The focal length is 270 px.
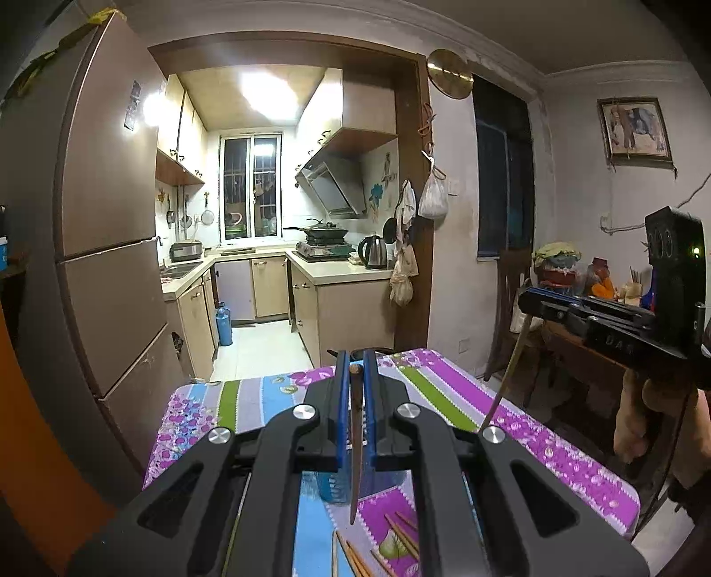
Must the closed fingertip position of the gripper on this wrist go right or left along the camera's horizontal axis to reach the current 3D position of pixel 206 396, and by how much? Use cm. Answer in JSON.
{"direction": "left", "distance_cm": 37.3}

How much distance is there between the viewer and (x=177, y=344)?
4.187 ft

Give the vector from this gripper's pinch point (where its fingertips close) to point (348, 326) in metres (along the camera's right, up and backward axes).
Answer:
(-0.048, -0.162, -1.547)

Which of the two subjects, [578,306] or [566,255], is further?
[566,255]

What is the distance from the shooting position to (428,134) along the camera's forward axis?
1.244 meters

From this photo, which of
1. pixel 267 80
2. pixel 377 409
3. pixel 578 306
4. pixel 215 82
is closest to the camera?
pixel 377 409

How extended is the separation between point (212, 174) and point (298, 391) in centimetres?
309.7

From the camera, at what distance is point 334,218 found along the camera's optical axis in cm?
269.2

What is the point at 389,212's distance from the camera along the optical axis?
1786 mm

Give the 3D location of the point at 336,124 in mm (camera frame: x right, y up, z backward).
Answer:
(-120, 1031, -1428)

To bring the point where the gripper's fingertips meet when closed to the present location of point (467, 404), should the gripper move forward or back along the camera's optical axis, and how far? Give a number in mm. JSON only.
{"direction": "forward", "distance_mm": 418}

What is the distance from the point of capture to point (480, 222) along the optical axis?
1.574 metres

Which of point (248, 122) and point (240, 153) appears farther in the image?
point (240, 153)

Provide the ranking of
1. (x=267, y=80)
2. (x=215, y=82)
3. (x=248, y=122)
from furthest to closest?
(x=248, y=122) > (x=267, y=80) > (x=215, y=82)

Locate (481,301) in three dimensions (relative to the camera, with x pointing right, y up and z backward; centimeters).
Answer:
(81.8, -4.6, -166.7)

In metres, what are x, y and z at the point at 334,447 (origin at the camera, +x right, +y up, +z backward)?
(-0.006, -0.041, -0.065)

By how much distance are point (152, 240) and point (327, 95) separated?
1529mm

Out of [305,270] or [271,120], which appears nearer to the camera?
[305,270]

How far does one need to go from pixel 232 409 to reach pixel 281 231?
9.846 ft

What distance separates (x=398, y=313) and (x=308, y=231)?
98.2cm

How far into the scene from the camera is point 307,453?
62 mm

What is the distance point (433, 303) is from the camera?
4.929ft

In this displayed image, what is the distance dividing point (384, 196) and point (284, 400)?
5.215ft

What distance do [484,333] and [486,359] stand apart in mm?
247

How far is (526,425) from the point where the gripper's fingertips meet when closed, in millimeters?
530

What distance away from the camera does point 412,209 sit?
138.5 centimetres

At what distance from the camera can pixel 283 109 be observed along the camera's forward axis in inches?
90.94
